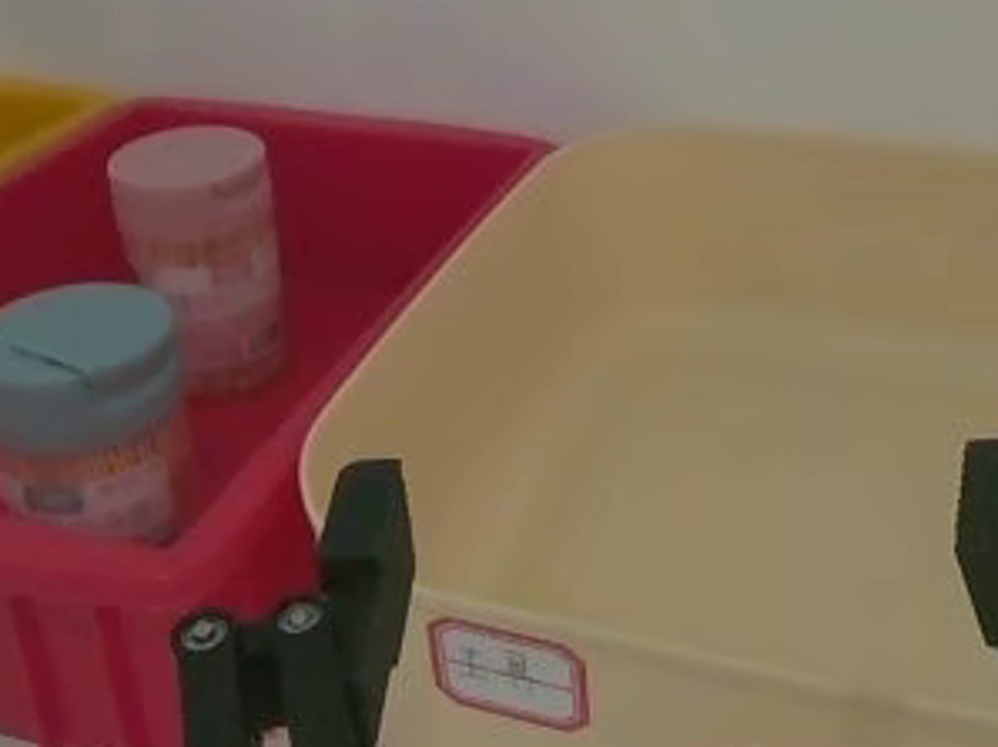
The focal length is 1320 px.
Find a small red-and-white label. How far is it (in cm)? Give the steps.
Pixel: (510, 674)
Opposite edges: (433, 656), (586, 694)
Span in pixels = sqrt((586 - 433)^2 + (694 - 656)^2) = 158 px
Physical span ≈ 3.1 cm
Distance from the camera = focal length * physical span / span in pixels = 1320 * 3.1 / 158 = 25.9 cm
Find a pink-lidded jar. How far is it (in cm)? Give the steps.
Pixel: (192, 185)
Opposite edges: (182, 127), (219, 389)
Span in pixels = sqrt((219 - 182)^2 + (389 - 127)^2) = 265 px
Physical span ≈ 8.7 cm
Distance from the camera = focal length * physical span / span in pixels = 1320 * 8.7 / 265 = 43.3 cm
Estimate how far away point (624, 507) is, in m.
0.392
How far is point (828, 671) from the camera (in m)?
0.340
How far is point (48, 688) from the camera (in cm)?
29.6
